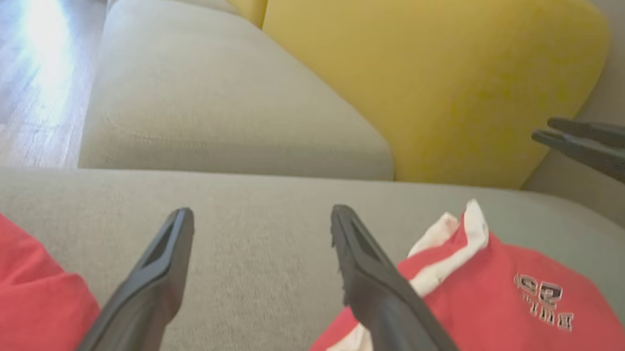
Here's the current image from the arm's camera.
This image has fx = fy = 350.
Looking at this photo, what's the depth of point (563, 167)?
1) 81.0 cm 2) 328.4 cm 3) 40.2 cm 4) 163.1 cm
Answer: 1)
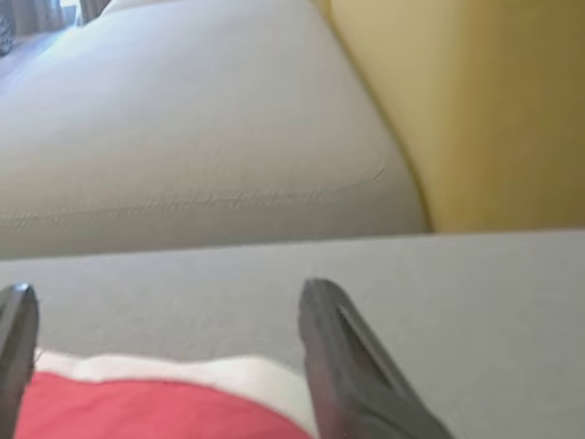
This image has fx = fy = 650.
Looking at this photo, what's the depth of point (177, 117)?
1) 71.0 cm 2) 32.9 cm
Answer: 1)
